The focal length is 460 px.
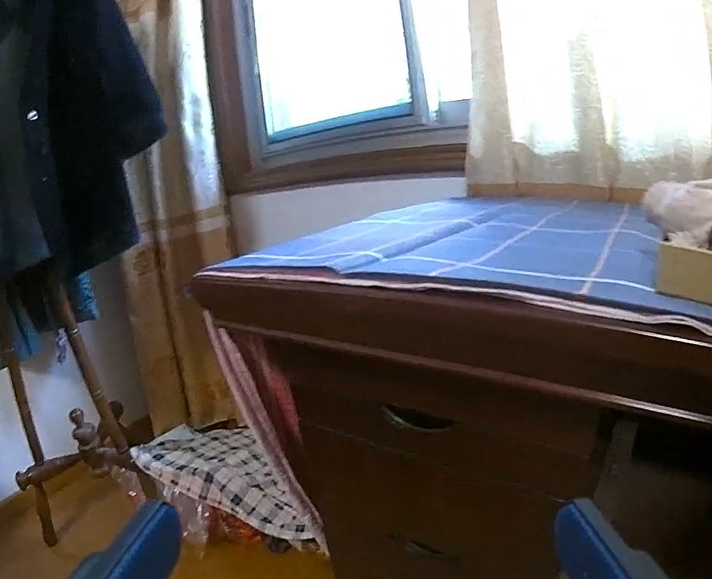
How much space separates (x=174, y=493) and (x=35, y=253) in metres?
0.633

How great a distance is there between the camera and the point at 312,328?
34.6 cm

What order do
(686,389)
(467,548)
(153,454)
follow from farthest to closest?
(153,454) > (467,548) > (686,389)

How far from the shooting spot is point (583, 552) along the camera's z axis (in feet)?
0.286

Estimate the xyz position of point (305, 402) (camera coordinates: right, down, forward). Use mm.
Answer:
(-51, 111, 439)

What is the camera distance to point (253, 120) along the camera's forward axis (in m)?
1.276

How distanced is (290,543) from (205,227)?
0.882 meters

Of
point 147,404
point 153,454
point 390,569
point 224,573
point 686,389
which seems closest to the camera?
point 686,389

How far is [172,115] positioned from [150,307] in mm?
571

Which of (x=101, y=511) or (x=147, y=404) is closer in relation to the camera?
(x=101, y=511)

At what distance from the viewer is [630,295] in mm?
226

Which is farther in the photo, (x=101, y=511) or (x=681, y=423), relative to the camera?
(x=101, y=511)

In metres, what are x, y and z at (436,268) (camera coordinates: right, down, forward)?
(0.054, -0.015, 0.302)

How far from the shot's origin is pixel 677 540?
0.205 metres

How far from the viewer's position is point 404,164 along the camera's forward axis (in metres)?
0.940

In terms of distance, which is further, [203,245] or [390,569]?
[203,245]

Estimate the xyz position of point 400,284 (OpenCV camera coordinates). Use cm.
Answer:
(2.8, -0.3, 28.3)

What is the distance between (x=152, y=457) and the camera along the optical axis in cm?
96.8

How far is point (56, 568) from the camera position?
0.847 m

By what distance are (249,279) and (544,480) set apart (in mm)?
284

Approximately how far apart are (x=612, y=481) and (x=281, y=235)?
1131 millimetres

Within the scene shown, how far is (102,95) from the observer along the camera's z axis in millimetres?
782

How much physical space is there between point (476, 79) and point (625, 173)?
0.301 metres
